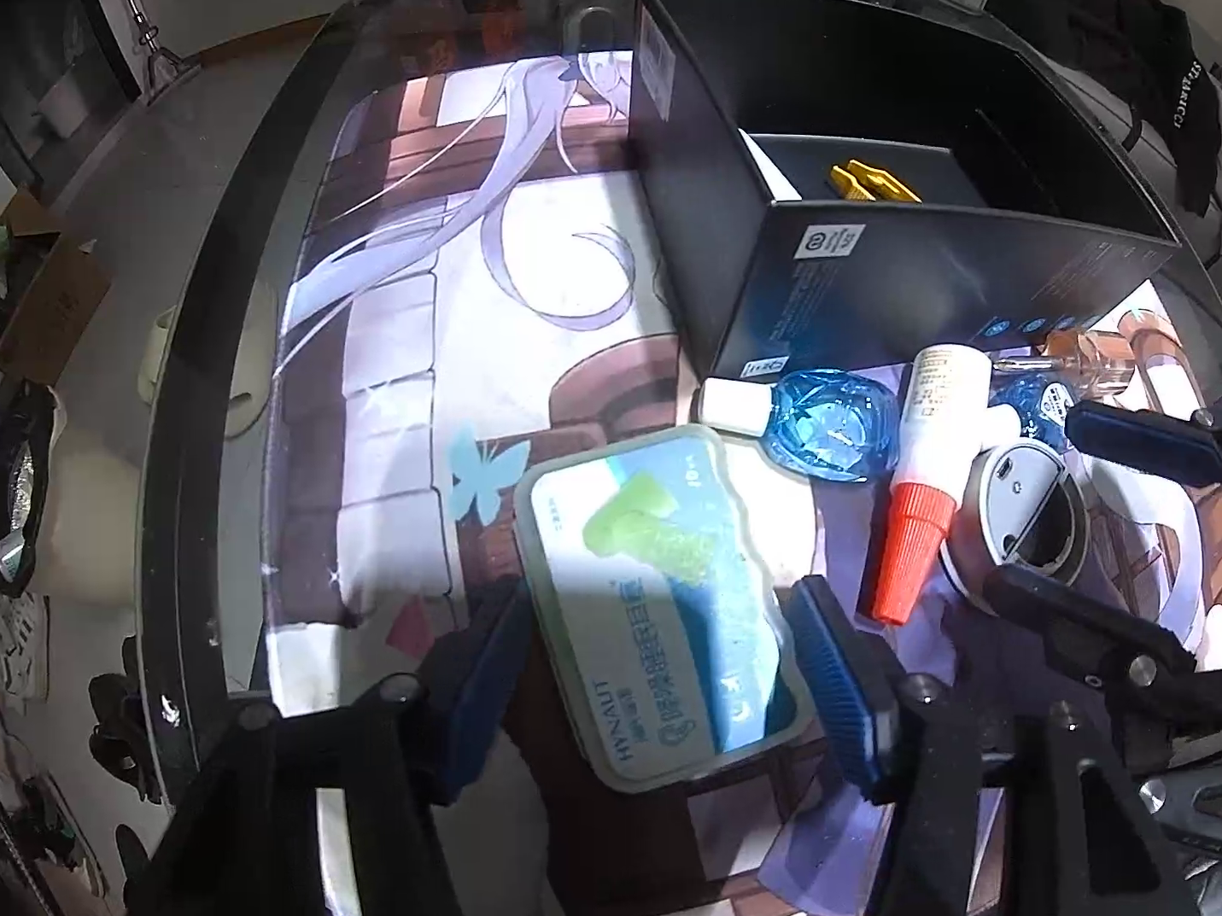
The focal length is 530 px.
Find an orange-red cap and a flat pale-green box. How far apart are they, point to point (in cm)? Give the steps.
Orange-red cap: pixel (912, 550), depth ≈ 12.4 cm
Flat pale-green box: pixel (659, 607), depth ≈ 11.0 cm
Difference in the image plane ≈ 6.6 cm
Depth difference = 12.4 − 11.0 = 1.4 cm
Distance = √(difference in the image plane² + depth difference²) = √(6.6² + 1.4²) = 6.7 cm
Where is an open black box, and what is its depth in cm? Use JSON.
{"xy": [922, 281], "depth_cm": 11.1}
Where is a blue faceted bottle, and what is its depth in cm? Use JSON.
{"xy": [825, 428], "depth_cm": 13.9}
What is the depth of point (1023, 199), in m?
0.18
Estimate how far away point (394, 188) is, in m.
0.17
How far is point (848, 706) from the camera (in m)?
0.08
